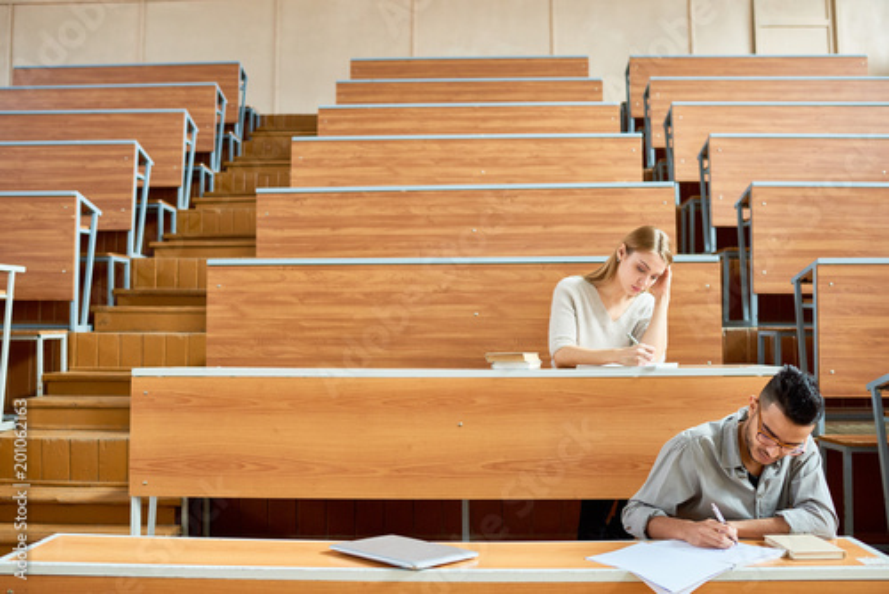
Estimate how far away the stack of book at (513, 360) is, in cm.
329.6
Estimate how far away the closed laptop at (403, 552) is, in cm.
241.4
